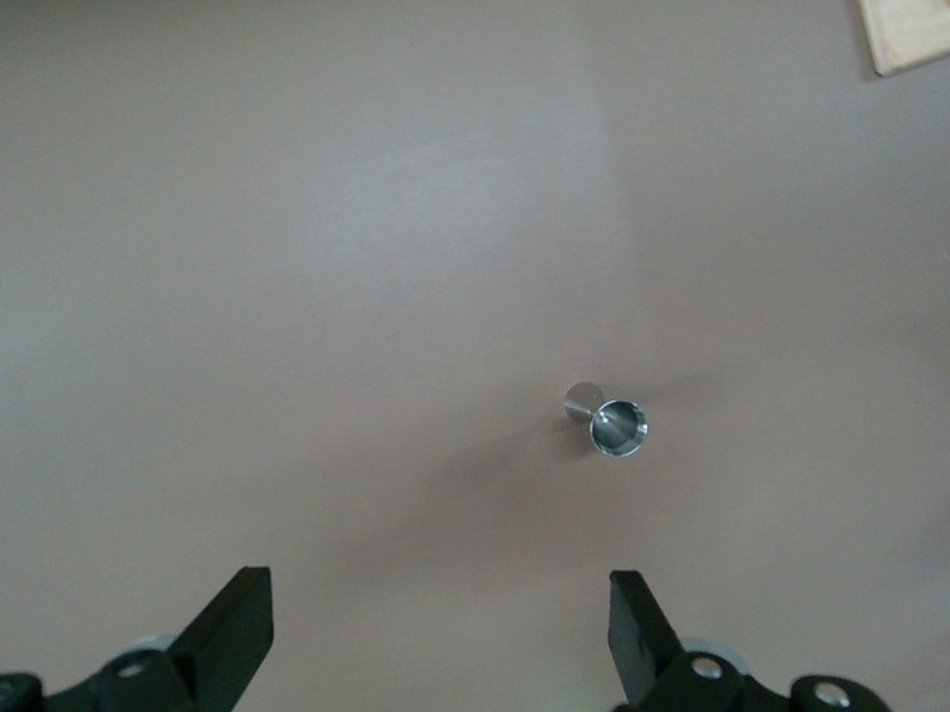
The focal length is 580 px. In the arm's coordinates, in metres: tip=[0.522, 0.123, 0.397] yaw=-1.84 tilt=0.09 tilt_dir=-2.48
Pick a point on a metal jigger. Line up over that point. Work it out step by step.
Metal jigger: at (618, 422)
Where the gripper would land: (439, 367)
Error right in the image ≈ 0.149 m
Error up in the image ≈ -0.037 m
Image right, in the arm's axes = (cos(yaw), sin(yaw)) = (cos(-1.84), sin(-1.84)) = (-0.266, -0.964)
Image up, in the arm's axes = (-sin(yaw), cos(yaw)) = (0.964, -0.266)
Move = error right * image right + error up * image up = 0.149 * (-0.266, -0.964) + (-0.037) * (0.964, -0.266) = (-0.075, -0.134) m
Target = tip + move = (0.522, 0.123) + (-0.075, -0.134) = (0.447, -0.011) m
Length of the move = sqrt((-0.075)^2 + (-0.134)^2) = 0.154 m
Lined up to begin with (within 0.02 m)? 0.154 >= 0.02, so no
